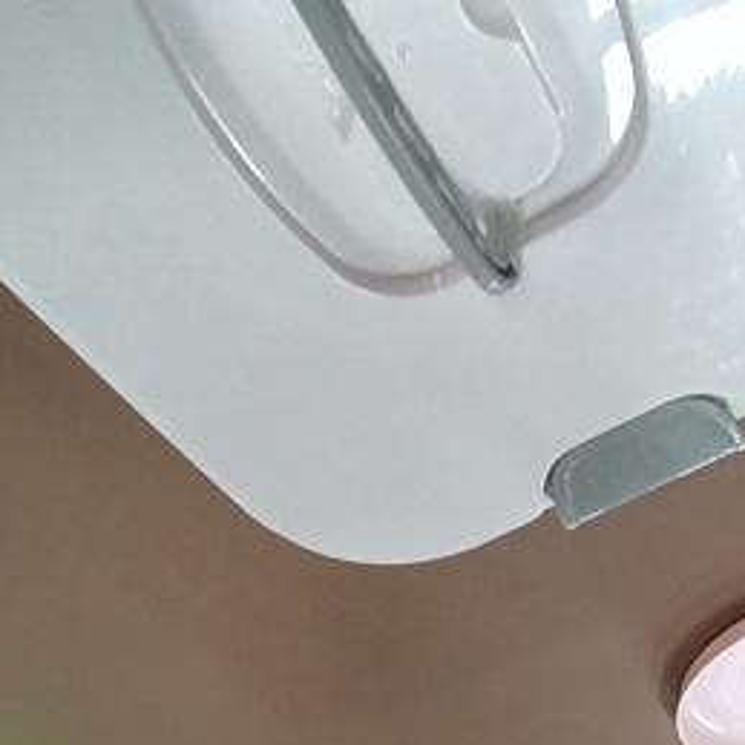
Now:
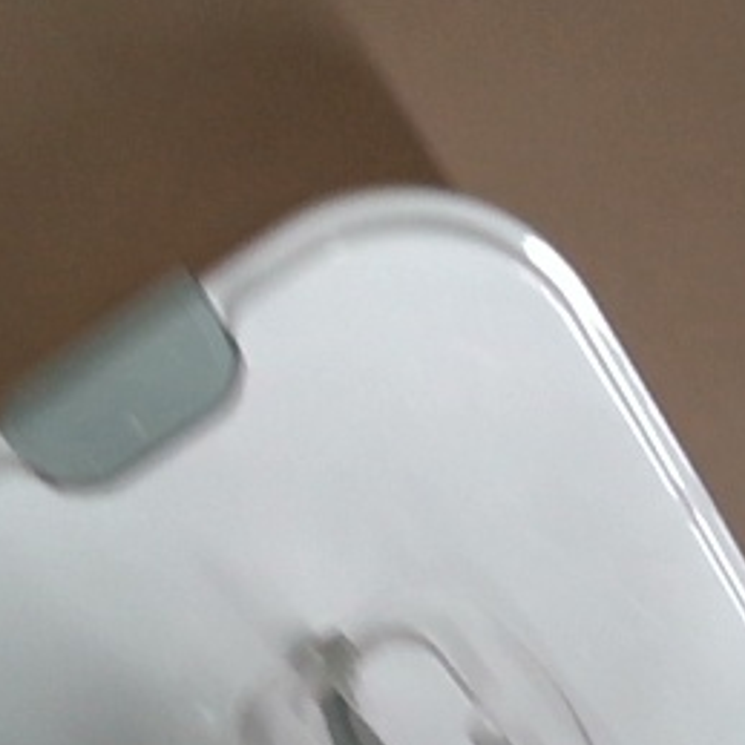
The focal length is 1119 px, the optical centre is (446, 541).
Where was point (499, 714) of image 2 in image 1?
out of view
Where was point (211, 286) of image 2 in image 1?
out of view
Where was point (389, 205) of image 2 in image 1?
out of view
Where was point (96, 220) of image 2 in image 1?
out of view
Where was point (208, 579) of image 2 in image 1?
out of view
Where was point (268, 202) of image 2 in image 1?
out of view
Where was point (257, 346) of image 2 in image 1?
out of view
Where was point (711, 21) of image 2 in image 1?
out of view
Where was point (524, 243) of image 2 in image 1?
out of view
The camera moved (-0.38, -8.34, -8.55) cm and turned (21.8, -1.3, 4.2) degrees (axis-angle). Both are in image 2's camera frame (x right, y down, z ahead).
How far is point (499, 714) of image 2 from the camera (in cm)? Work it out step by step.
In image 1: out of view, so can't triangulate
Depth ≈ 35.6 cm
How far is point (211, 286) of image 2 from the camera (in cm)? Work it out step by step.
In image 1: out of view, so can't triangulate
Depth ≈ 29.4 cm
